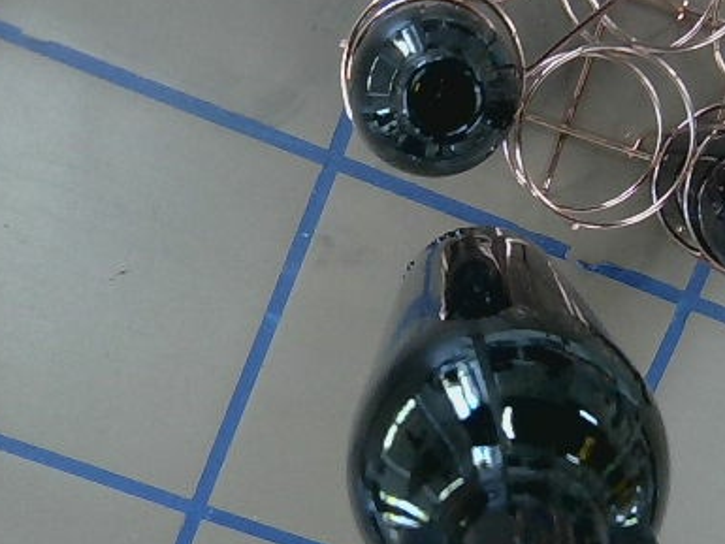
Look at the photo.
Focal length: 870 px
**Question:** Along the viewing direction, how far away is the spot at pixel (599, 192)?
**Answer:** The depth of the spot at pixel (599, 192) is 518 millimeters.

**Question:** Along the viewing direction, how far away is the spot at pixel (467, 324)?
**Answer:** The depth of the spot at pixel (467, 324) is 204 millimeters.

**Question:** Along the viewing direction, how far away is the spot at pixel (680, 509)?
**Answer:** The depth of the spot at pixel (680, 509) is 556 millimeters.

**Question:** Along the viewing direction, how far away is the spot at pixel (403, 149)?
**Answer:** The depth of the spot at pixel (403, 149) is 353 millimeters.

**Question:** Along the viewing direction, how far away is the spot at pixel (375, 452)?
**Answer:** The depth of the spot at pixel (375, 452) is 197 millimeters.

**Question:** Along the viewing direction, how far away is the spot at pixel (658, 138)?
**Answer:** The depth of the spot at pixel (658, 138) is 505 millimeters.

